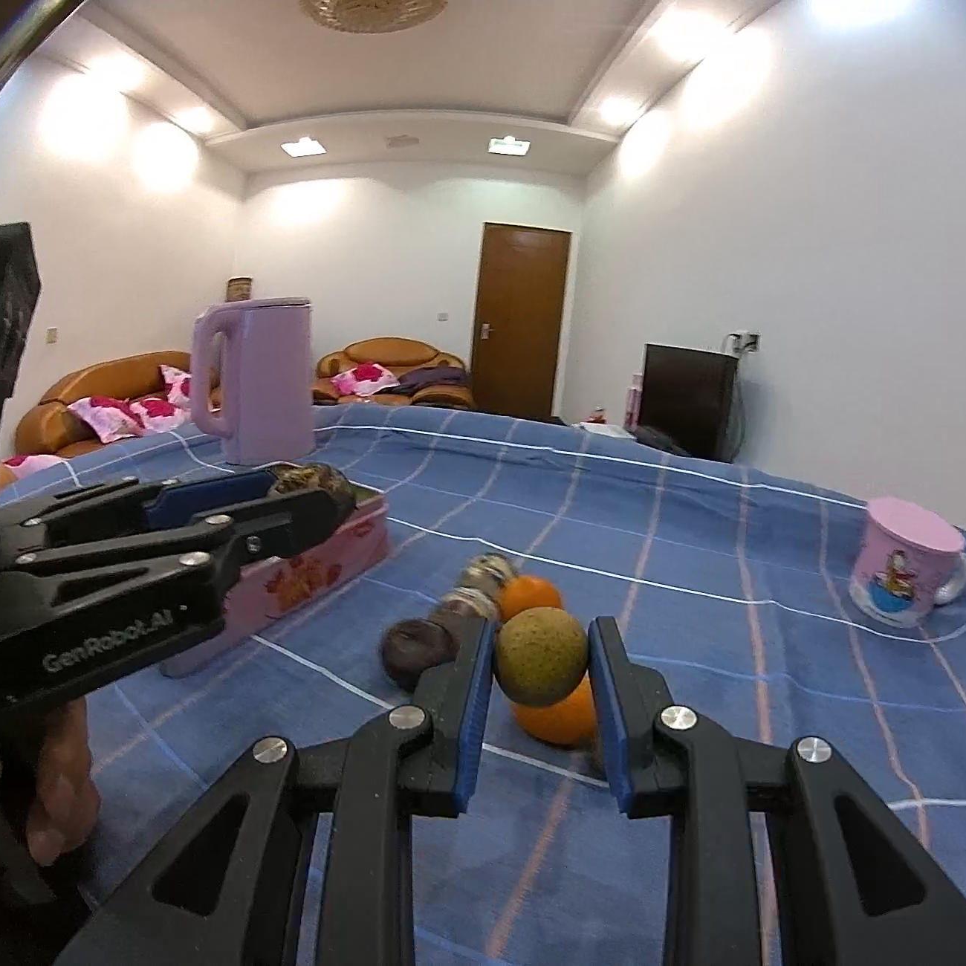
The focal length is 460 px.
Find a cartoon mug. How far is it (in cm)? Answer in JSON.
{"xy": [912, 568], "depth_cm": 26.7}
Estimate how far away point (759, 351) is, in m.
1.500
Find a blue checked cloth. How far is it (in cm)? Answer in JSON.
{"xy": [566, 890], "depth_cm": 11.7}
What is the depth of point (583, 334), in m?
3.840
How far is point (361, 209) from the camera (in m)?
3.512
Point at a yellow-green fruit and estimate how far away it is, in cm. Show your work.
Pixel: (541, 649)
Opposite edges: (541, 607), (541, 707)
Span in pixels = 707 - 607 = 100 px
True span ≈ 2.6 cm
Depth = focal length · true span / span in pixels = 460 · 2.6 / 100 = 12.0 cm
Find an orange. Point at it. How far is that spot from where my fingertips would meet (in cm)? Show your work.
Where the fingertips would meet: at (540, 637), depth ≈ 12.9 cm
Orange: at (524, 591), depth ≈ 25.3 cm
Forward = object depth - fingertip depth = 25.3 - 12.9 = 12.4 cm
Right of the fingertips ≈ -0.8 cm
Down from the fingertips ≈ 0.8 cm
Distance = √(forward² + right² + down²) = √(12.4² + (-0.8)² + 0.8²) = 12.5 cm
